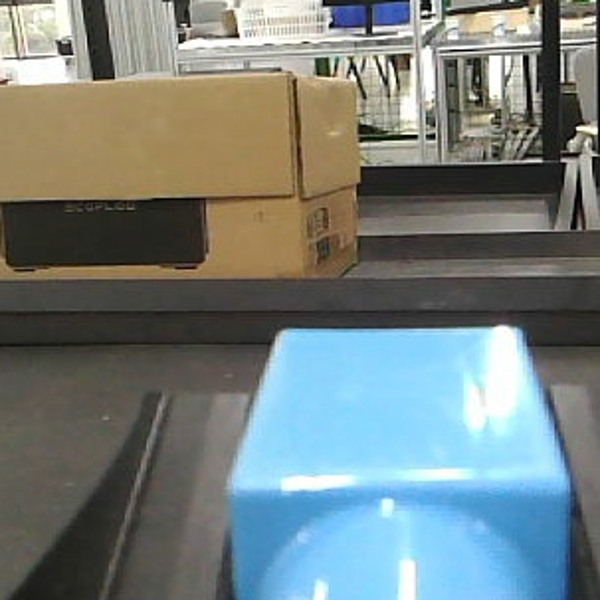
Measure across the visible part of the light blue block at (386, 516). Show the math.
Actual size ≈ 2.9 cm
Opposite edges: (232, 516), (569, 516)
Size in the image = 569 − 232 = 337 px
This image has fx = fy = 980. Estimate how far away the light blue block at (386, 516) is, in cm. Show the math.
Depth = focal length × actual size ÷ size in the image = 980 × 2.9 ÷ 337 = 8.4 cm
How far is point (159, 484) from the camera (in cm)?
9.5
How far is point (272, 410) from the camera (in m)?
0.098
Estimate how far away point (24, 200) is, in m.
1.065
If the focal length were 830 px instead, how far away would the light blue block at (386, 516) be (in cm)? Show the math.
Depth = focal length × actual size ÷ size in the image = 830 × 2.9 ÷ 337 = 7.1 cm
